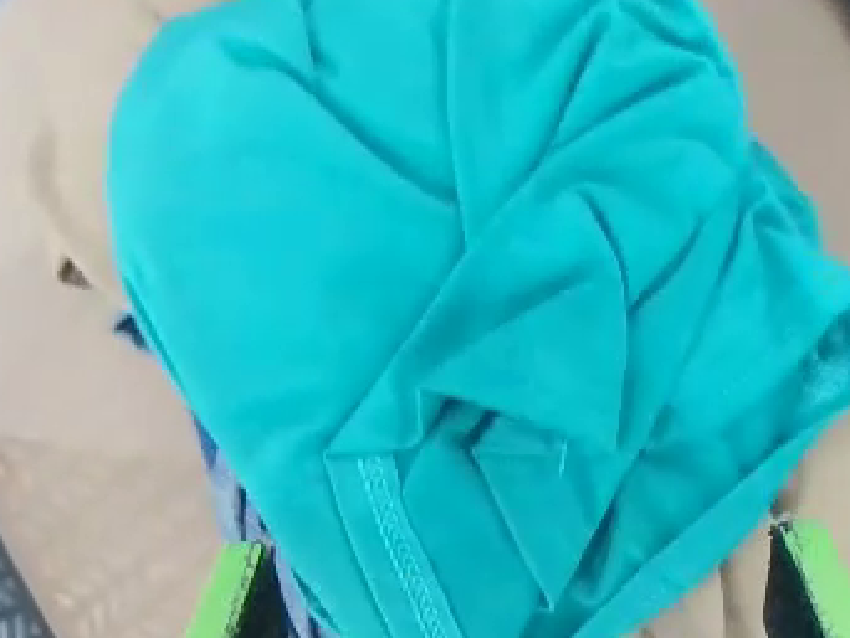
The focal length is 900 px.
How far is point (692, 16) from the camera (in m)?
0.212
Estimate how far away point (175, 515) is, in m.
0.367
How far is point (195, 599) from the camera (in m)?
0.363
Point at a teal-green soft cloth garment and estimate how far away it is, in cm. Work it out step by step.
Location: (510, 326)
Edge pixels: (221, 445), (745, 120)
Span in the image = sqrt((745 - 221)^2 + (445 - 120)^2) = 617 px
Physical span: about 15.9 cm
Depth = focal length * physical span / span in the image = 900 * 15.9 / 617 = 23.2 cm
